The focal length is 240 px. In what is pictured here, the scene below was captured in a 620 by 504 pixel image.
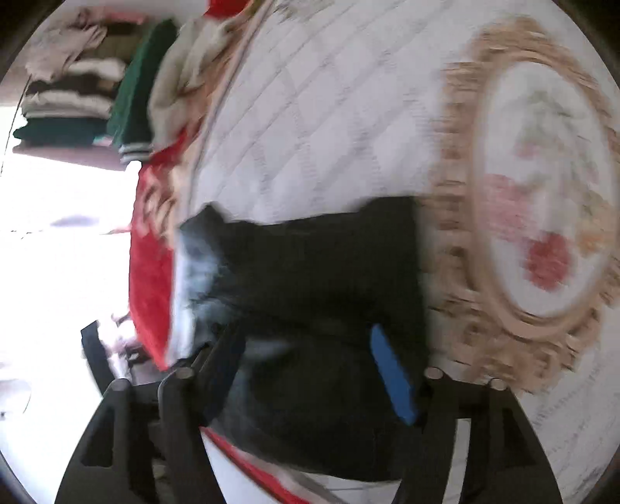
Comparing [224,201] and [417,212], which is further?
[224,201]

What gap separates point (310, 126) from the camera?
0.166m

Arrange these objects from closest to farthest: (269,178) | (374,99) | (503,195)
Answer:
(503,195)
(374,99)
(269,178)

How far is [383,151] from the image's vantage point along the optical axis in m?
0.138

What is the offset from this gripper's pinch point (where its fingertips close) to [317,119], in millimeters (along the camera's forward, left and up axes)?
(32, -9, 152)

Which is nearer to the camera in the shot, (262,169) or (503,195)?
(503,195)

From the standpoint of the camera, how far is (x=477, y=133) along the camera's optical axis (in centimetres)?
10.0

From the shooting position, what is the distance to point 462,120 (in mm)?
104

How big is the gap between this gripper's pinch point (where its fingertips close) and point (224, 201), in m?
0.170

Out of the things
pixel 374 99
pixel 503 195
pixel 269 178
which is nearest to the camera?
pixel 503 195

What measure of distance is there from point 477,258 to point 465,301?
2.6cm

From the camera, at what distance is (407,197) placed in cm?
12.9

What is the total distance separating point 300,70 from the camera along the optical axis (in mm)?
164

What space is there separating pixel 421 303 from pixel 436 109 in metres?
0.125

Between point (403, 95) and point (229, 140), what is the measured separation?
0.178 meters

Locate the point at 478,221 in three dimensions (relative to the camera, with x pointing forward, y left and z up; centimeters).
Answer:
(11.0, -10.0, 2.6)

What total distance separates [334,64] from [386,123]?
79 mm

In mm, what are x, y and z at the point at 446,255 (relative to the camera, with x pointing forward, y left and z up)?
(123, -83, 7)

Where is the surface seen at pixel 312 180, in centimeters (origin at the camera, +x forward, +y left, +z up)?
(17.1, -0.5, 6.4)

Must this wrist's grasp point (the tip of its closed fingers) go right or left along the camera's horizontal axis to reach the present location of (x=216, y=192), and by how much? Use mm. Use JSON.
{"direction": "left", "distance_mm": 98}

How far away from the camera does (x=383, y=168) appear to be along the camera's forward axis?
0.460 feet

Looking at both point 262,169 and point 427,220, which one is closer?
point 427,220

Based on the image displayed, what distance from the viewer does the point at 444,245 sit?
0.123 metres

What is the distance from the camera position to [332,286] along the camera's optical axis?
0.130 meters

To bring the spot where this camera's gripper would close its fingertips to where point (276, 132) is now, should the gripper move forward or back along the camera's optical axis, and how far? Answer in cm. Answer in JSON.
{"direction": "forward", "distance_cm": 5.6}

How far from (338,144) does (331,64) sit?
3.26 inches

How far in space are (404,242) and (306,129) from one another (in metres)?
0.117
